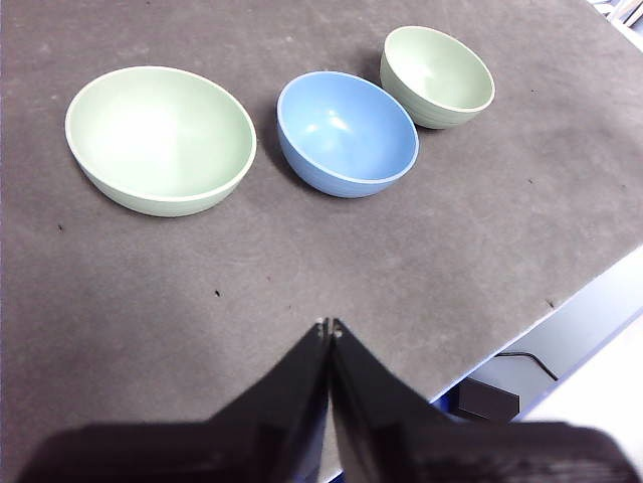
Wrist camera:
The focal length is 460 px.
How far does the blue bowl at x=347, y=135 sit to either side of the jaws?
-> Right 0.7 inches
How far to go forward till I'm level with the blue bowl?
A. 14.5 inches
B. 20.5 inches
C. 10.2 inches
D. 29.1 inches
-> A
